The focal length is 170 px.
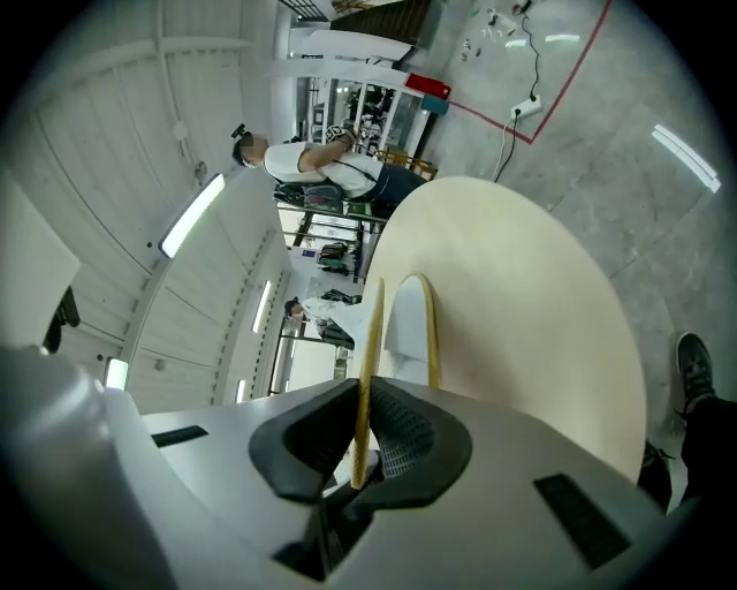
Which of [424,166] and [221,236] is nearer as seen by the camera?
[424,166]

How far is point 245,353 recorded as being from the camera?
351.1 cm

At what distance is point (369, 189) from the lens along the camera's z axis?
87.6cm

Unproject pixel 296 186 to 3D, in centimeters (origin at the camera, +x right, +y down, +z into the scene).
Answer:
(-39.1, -60.7, 86.7)

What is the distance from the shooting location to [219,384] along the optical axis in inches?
91.75

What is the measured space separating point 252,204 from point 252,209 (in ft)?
0.310

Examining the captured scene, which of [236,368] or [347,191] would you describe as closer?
[347,191]

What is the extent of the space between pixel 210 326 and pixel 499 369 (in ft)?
11.192

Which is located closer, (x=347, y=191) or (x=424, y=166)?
(x=347, y=191)

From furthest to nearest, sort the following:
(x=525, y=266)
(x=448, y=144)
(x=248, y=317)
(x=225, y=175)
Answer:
(x=248, y=317)
(x=225, y=175)
(x=448, y=144)
(x=525, y=266)

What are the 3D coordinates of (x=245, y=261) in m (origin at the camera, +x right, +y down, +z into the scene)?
(-2.487, -0.655, 3.196)

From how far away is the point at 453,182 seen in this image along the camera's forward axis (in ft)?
0.593

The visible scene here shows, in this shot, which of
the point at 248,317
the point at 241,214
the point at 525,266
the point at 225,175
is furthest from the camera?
the point at 248,317

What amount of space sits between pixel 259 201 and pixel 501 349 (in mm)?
4375

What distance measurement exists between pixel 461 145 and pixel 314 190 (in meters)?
1.470

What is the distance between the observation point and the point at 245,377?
3482 mm

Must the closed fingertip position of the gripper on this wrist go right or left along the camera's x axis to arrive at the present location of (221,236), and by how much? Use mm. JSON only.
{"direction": "left", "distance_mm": 2297}

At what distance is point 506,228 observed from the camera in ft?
0.337

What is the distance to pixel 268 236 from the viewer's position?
3967 mm

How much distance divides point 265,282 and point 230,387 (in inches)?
94.37

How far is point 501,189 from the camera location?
11.1cm

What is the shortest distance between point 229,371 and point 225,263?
1.932 meters

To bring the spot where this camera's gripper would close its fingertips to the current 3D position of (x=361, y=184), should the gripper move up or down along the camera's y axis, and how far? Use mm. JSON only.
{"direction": "up", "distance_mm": 638}

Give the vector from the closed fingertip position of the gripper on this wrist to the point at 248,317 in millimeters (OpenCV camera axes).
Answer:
(-2699, 529, 3469)

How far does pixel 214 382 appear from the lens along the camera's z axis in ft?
7.516

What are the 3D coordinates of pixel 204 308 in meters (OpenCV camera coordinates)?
(-2.439, 0.242, 2.083)

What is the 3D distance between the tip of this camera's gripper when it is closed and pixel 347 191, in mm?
1023
